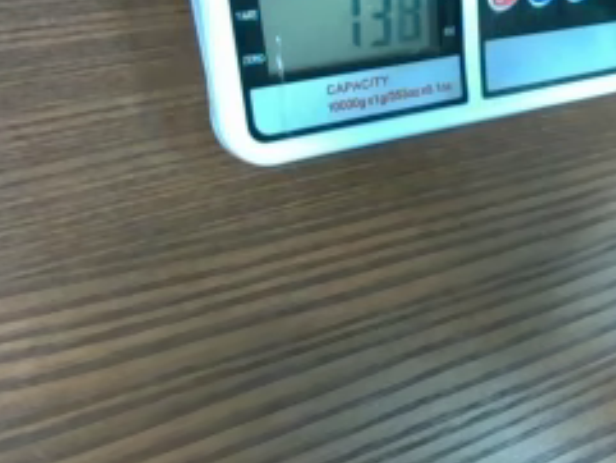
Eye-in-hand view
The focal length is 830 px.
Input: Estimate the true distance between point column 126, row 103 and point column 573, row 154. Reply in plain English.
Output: Best guess: 0.148 m.
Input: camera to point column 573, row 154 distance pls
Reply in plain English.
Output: That's 0.279 m.
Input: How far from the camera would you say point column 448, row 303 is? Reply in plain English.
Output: It's roughly 0.267 m from the lens.
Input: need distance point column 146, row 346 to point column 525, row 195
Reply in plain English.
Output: Just about 0.130 m.
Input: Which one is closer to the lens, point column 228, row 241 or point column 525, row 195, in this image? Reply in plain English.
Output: Point column 228, row 241 is closer to the camera.
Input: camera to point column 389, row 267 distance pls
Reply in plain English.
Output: 0.256 m.
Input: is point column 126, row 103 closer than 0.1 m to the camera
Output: Nope
